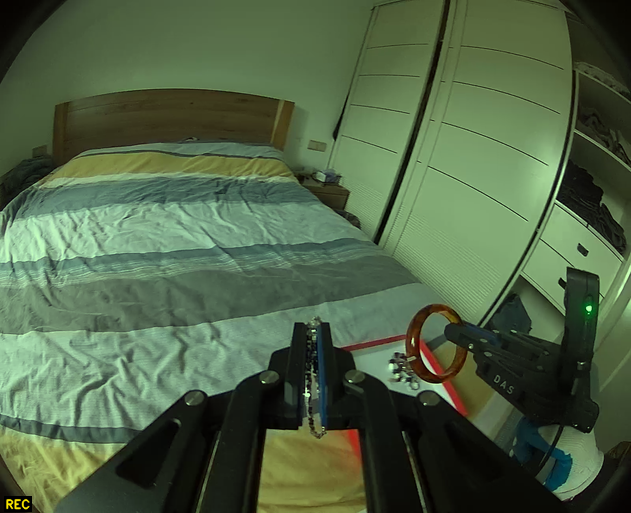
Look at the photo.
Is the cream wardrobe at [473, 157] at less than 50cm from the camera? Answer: Nope
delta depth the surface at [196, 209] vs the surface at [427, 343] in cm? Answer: Around 28.7cm
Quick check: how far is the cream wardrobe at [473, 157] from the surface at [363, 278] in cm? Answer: Around 100.0cm
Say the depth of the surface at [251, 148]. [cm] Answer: Around 141.1cm
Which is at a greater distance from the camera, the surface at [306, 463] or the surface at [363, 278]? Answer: The surface at [363, 278]
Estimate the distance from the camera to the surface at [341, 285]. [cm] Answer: Around 57.5cm
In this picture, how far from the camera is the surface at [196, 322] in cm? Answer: Around 38.2cm
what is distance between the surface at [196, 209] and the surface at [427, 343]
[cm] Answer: Around 79.9cm
